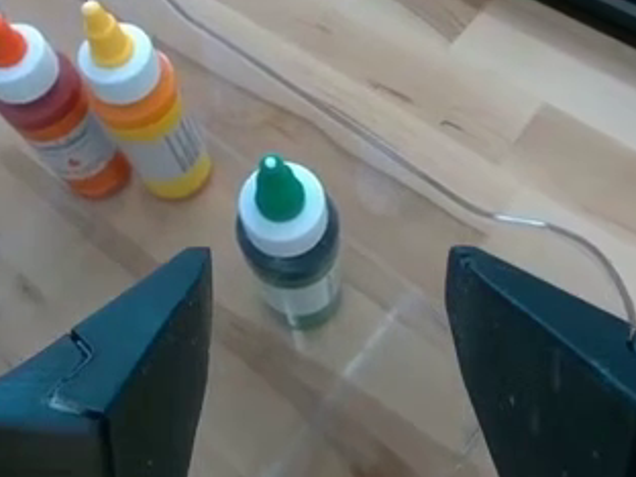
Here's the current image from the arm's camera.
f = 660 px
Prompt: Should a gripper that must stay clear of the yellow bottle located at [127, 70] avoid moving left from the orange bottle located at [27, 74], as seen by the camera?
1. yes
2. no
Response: 2.

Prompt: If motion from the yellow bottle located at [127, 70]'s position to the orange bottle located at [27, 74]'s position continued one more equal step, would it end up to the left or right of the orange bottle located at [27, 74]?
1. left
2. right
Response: 1.

